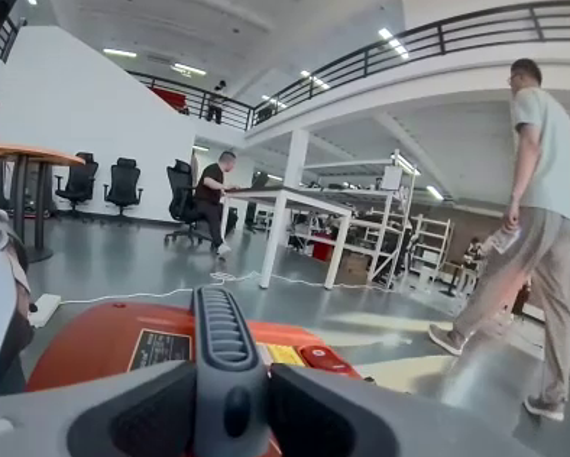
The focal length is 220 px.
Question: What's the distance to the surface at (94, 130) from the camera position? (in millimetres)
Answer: 2557

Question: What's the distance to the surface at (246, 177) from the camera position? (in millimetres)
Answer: 6619

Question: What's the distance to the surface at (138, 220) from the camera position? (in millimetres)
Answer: 3299

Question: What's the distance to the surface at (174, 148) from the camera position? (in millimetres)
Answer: 3530

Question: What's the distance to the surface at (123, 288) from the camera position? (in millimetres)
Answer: 918

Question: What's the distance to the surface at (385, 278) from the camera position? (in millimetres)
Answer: 2994

